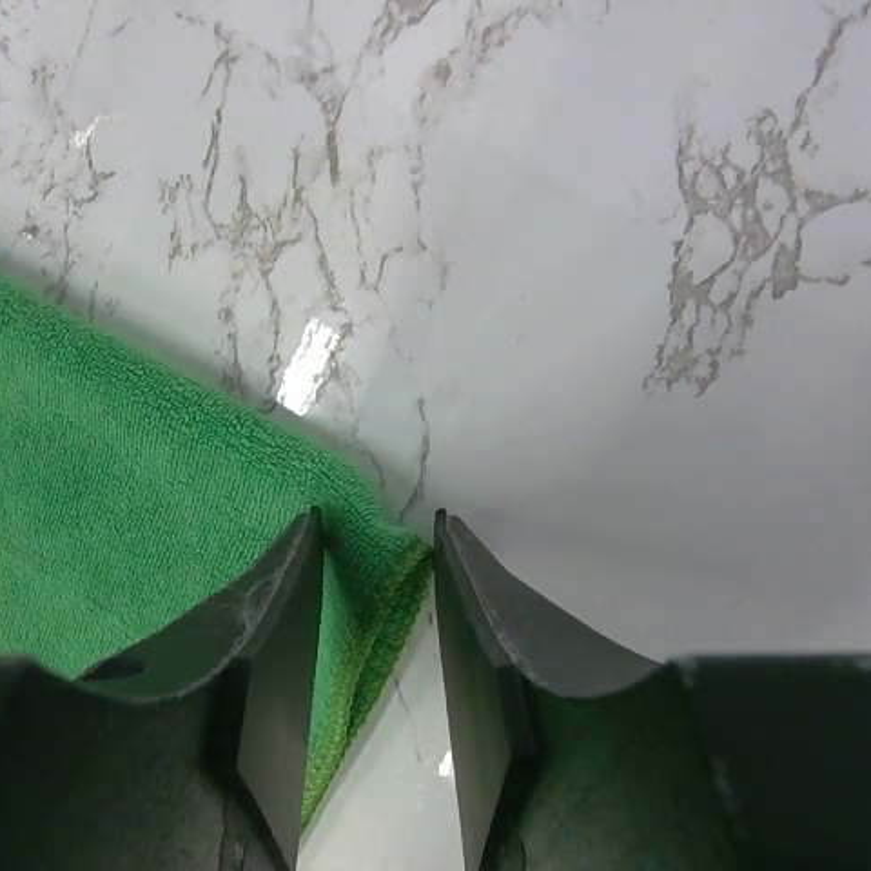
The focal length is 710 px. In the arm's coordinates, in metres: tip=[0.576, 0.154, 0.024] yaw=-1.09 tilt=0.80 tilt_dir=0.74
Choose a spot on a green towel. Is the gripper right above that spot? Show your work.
Green towel: at (8, 454)
Spot straight below the gripper: (376, 536)
Error right in the image ≈ -0.096 m
Error up in the image ≈ 0.014 m
Image right, in the arm's axes = (cos(yaw), sin(yaw)) = (cos(-1.09), sin(-1.09)) = (0.462, -0.887)
Image up, in the arm's axes = (-sin(yaw), cos(yaw)) = (0.887, 0.462)
Move = error right · image right + error up · image up = -0.096 · (0.462, -0.887) + 0.014 · (0.887, 0.462) = (-0.032, 0.092) m
New position = tip + move = (0.576, 0.154) + (-0.032, 0.092) = (0.544, 0.246) m
Distance to move = √((-0.032)² + 0.092²) = 0.097 m
Lined up (within 0.02 m)? 0.097 ≥ 0.02, so no
